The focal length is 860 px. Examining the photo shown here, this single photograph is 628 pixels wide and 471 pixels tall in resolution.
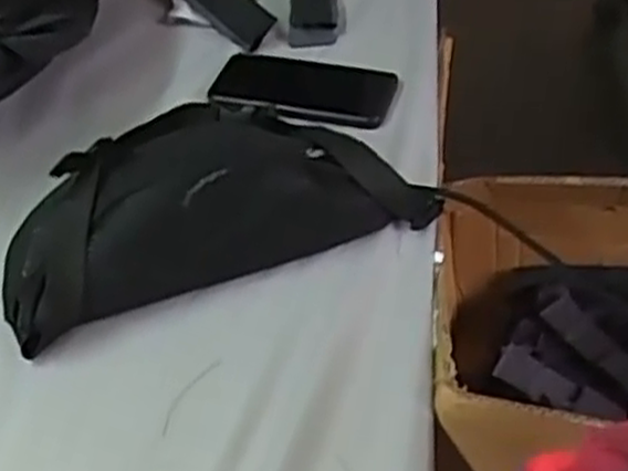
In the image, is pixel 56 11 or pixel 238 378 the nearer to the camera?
pixel 238 378

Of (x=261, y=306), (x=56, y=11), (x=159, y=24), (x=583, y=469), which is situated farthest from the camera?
(x=159, y=24)

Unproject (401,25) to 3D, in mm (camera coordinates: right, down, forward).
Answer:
(106, -254, 1039)

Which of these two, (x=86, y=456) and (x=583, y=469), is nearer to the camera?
(x=583, y=469)

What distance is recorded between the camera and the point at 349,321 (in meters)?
0.593

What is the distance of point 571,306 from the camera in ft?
3.471

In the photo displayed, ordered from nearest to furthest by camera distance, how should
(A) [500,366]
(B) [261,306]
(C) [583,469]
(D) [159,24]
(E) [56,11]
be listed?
(C) [583,469] < (B) [261,306] < (E) [56,11] < (D) [159,24] < (A) [500,366]

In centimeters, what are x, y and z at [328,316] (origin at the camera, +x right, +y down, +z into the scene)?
(1.0, 5.6, 59.4)

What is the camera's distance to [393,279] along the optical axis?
0.628 meters

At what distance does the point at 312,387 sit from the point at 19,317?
8.17 inches

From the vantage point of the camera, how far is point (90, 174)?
61.3cm

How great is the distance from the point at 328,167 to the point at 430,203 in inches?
3.19

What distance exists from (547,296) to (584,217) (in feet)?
0.420

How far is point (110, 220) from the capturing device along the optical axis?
0.588 m

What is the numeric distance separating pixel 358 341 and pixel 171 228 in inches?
6.07

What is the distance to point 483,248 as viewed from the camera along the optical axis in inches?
41.73

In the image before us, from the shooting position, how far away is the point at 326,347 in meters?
0.576

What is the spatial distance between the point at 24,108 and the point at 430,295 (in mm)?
413

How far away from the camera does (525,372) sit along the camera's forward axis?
96.9 cm

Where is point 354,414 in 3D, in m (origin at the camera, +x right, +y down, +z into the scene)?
(0.025, 0.111, 0.538)

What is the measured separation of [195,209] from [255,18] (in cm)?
27.6

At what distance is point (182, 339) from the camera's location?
578mm

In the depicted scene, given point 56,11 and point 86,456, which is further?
point 56,11
